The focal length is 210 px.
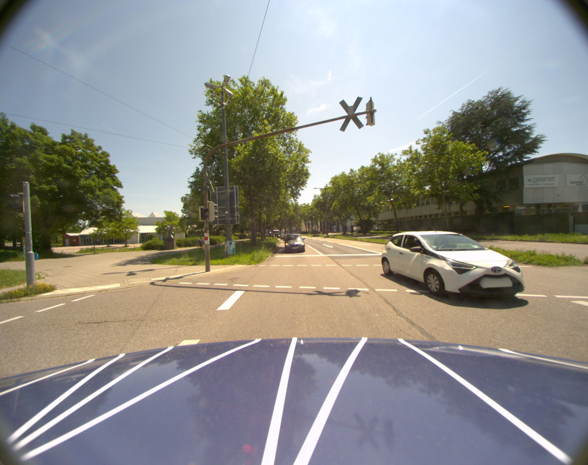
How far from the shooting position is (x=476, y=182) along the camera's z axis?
25.2 metres

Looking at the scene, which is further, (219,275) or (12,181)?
(12,181)

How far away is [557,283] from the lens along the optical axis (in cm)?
585

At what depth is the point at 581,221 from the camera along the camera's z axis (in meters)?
21.5

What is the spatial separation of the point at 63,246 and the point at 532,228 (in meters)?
110

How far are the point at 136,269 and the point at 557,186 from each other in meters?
43.3

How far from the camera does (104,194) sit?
20.2m

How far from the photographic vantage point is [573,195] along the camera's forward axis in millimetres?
25272

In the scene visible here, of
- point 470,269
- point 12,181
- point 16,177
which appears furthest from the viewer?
point 12,181

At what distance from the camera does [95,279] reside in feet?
28.0

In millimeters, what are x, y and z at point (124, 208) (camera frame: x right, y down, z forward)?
(-20835, -3255, 25170)

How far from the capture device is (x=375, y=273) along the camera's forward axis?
7739 millimetres

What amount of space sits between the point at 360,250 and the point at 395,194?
63.0 feet

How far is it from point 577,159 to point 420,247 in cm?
3754

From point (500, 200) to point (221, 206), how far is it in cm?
3025

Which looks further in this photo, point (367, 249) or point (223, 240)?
point (223, 240)

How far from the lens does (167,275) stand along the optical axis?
30.0ft

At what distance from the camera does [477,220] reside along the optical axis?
31.5m

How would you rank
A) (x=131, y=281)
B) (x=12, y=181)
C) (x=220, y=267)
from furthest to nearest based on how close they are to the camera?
(x=12, y=181)
(x=220, y=267)
(x=131, y=281)

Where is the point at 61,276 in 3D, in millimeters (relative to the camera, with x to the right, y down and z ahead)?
(-11105, 1961, 9814)

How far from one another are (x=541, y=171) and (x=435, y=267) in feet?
112

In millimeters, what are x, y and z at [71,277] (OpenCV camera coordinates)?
(-10332, 1946, 9543)

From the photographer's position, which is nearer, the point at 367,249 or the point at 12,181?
the point at 367,249
